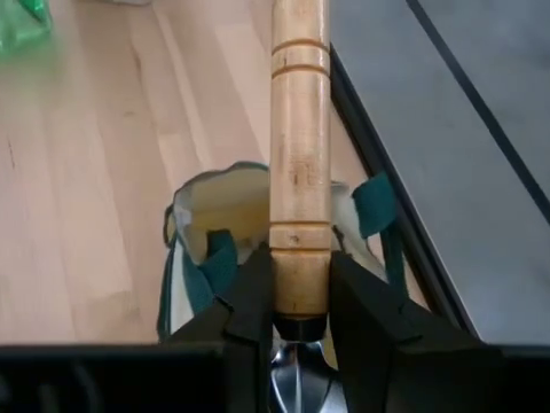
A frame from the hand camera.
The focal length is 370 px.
Operator: Quick one: depth of the trowel @ 299,161?
Robot: 107 mm
Operator: So how much further back is the spot at pixel 438,133 than the spot at pixel 353,197, then?
Robot: 1130 mm
Operator: From where the camera stands, is the spot at pixel 510,231 or the spot at pixel 92,28 closer?
Robot: The spot at pixel 92,28
Operator: In terms of distance to the camera, which is greater: the spot at pixel 149,141 or the spot at pixel 508,187?
Robot: The spot at pixel 508,187
Operator: how far is the trowel @ 299,161 from the spot at pixel 353,197 in real life
Robot: 92 mm
Operator: Kindly provide the distance between the spot at pixel 149,141 and the spot at pixel 438,133.
Robot: 1215 mm
Operator: Between the spot at pixel 457,100 and the spot at pixel 510,231, what's the distance?
Robot: 521 mm
